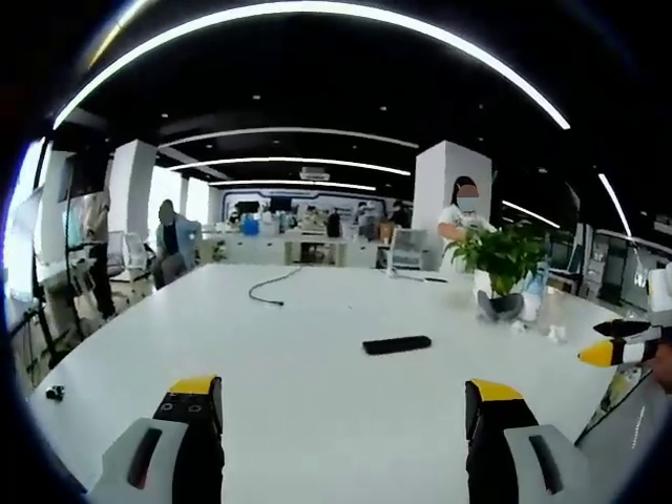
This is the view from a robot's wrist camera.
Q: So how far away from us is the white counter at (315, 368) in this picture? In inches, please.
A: 13.8
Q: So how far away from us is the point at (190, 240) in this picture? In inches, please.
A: 82.9
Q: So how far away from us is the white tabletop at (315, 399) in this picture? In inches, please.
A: 10.8
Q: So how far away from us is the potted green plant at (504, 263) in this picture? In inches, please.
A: 23.5
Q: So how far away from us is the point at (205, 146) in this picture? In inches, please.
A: 141.4
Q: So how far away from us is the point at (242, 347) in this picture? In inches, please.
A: 14.9
